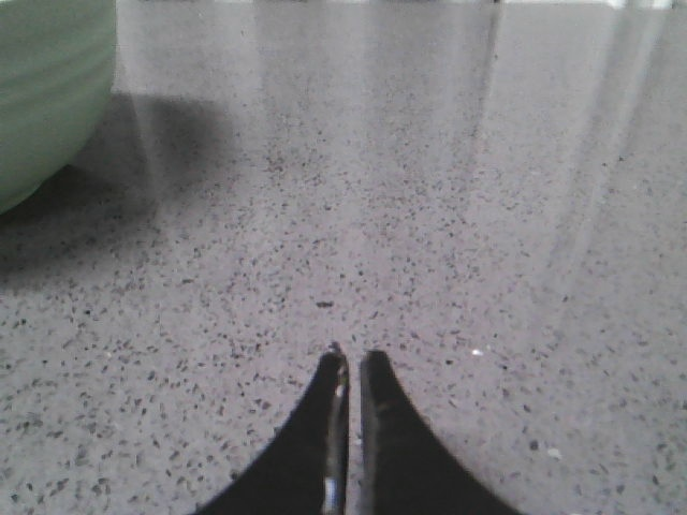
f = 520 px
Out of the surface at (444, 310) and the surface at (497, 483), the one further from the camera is the surface at (444, 310).
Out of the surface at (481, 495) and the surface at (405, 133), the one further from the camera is the surface at (405, 133).
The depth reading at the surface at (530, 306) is 18.9 cm.
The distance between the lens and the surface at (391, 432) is 8.0 cm.
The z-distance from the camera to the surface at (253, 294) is 19.3 cm.
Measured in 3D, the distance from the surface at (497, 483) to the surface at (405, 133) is 21.4 cm.
